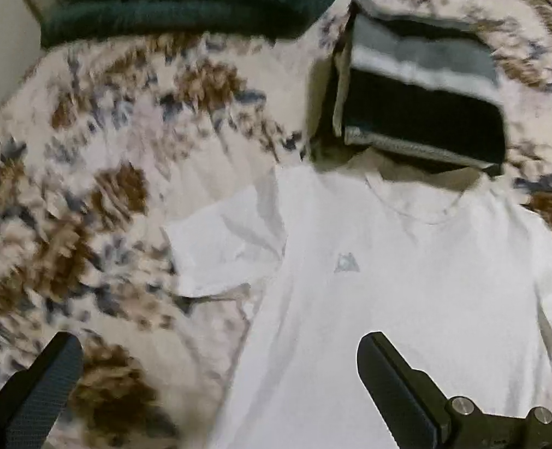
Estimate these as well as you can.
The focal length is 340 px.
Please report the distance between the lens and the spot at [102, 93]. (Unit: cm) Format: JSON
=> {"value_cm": 60.9}
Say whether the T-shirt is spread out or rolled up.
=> The T-shirt is spread out flat.
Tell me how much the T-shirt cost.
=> I can't tell what the T-shirt cost from a photo.
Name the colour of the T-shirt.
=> The T-shirt is white.
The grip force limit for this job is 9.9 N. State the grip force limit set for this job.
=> The grip force limit is 9.9 N.
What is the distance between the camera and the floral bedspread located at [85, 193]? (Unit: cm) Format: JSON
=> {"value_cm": 49.7}
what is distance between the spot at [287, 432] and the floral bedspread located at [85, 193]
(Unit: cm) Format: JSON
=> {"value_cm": 48.0}
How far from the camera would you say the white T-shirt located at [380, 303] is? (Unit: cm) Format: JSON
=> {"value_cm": 38.5}
